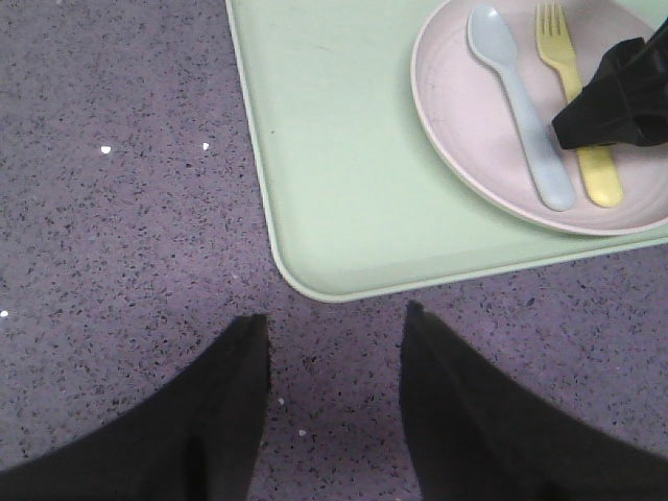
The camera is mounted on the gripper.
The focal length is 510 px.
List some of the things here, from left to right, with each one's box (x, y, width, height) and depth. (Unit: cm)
1. light green tray: [226, 0, 442, 302], 30.7 cm
2. pink plate: [411, 0, 257, 236], 34.0 cm
3. light blue spoon: [468, 4, 107, 207], 35.8 cm
4. yellow fork: [535, 3, 89, 205], 32.4 cm

